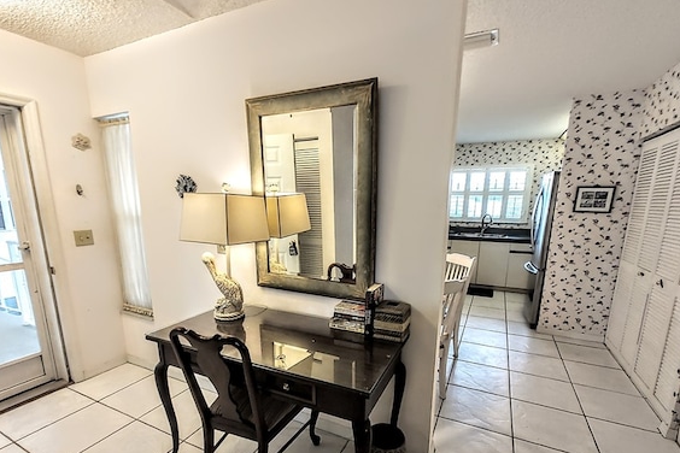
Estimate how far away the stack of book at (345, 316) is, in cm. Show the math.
Edges: (330, 318), (365, 318)
Actual span ≈ 17.8 cm
Apparent span = 365 - 330 = 35 px
Focal length ≈ 320 px
Distance = focal length · actual span / apparent span = 320 · 17.8 / 35 = 162.7 cm
